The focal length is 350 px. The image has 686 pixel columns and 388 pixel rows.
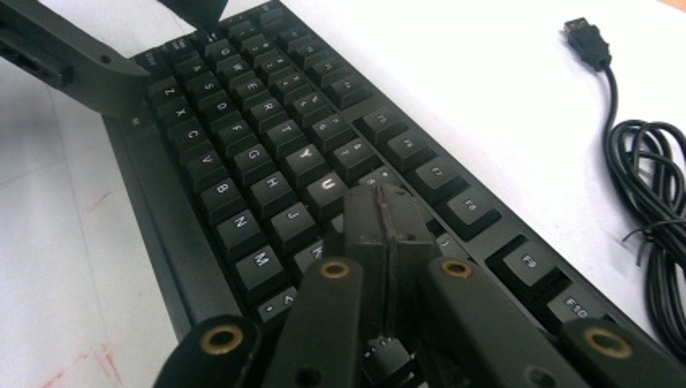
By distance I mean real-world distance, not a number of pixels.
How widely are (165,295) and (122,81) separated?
9.7 cm

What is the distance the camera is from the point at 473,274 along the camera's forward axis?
68mm

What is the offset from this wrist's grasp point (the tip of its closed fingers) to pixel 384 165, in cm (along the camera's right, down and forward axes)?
(0.9, -1.8, 3.7)

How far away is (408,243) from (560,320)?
2.76 inches

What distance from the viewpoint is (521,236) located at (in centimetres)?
12.7

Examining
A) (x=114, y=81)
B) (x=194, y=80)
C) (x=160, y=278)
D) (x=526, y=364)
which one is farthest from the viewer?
(x=194, y=80)

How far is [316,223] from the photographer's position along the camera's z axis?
0.445 ft

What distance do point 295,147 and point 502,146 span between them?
105 mm

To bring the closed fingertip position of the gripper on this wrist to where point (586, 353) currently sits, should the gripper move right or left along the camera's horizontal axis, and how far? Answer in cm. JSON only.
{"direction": "right", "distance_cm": 2.8}

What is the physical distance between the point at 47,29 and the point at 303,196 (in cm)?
11.7

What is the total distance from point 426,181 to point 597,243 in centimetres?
7.9

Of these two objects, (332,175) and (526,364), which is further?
(332,175)

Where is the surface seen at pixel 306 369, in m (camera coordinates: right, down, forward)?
(-0.005, 0.025, 0.049)

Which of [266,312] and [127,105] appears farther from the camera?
[127,105]

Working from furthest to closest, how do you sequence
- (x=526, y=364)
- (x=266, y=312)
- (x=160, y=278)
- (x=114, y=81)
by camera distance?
(x=114, y=81) → (x=160, y=278) → (x=266, y=312) → (x=526, y=364)

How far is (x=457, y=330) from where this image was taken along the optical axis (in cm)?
5.7

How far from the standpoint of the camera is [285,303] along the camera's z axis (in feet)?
0.375

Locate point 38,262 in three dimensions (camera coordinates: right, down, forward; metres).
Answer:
(-0.134, 0.031, 0.153)

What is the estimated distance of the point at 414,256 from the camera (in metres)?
0.076

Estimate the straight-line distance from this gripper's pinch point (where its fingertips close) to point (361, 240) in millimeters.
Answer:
35

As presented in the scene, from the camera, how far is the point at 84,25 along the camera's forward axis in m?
0.259

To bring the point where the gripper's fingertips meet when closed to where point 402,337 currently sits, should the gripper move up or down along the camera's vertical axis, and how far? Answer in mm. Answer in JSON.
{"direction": "down", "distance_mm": 26}

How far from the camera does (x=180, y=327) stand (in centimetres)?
12.2

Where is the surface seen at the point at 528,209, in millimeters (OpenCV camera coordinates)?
(84, 7, 158)

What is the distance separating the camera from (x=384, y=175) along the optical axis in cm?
14.4

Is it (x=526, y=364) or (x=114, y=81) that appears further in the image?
(x=114, y=81)

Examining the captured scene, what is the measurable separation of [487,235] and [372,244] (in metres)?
0.071
